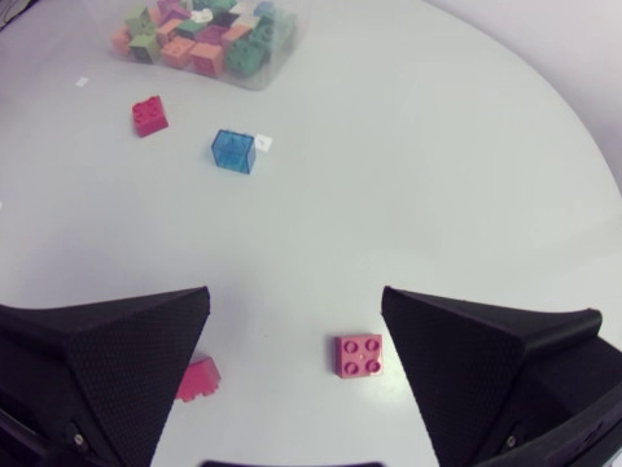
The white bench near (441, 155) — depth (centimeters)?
around 28.3 centimeters
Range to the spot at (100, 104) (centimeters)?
around 25.5 centimeters
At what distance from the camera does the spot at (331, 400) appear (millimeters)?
around 204 millimeters
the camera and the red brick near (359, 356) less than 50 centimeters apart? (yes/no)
yes
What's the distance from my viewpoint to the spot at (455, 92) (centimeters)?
around 31.9 centimeters
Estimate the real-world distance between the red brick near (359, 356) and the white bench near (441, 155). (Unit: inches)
around 8.5 inches
